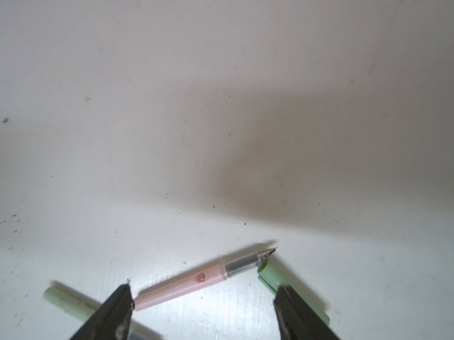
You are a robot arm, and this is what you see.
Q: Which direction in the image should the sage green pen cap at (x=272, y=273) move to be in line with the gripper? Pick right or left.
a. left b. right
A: a
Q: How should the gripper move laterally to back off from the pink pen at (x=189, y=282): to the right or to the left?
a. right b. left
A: a
